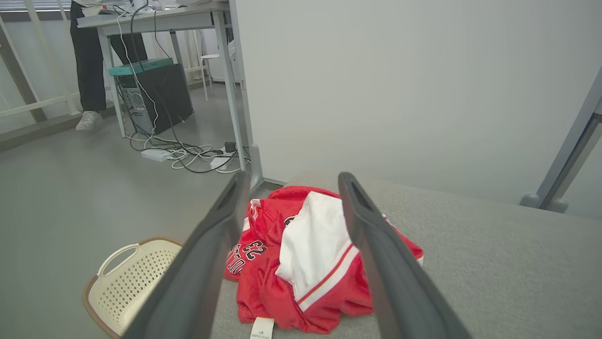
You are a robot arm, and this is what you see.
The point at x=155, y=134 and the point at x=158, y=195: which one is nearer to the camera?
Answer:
the point at x=158, y=195
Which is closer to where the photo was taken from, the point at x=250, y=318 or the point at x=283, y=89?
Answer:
the point at x=250, y=318
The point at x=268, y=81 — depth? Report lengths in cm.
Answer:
84.1 centimeters
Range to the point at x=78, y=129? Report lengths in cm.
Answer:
205.4 centimeters
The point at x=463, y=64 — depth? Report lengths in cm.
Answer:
57.6 centimeters
